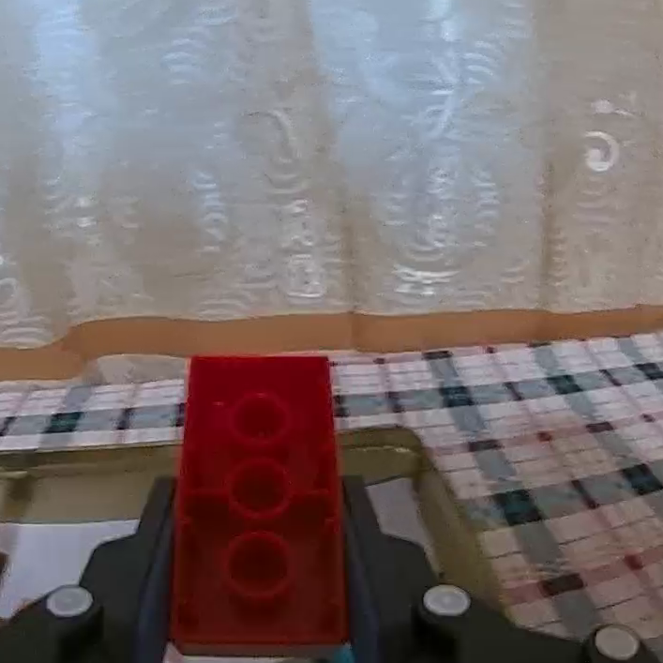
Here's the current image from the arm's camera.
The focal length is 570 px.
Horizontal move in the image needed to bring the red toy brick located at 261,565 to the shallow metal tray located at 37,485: left.
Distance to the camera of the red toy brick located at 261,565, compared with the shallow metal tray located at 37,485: closer.
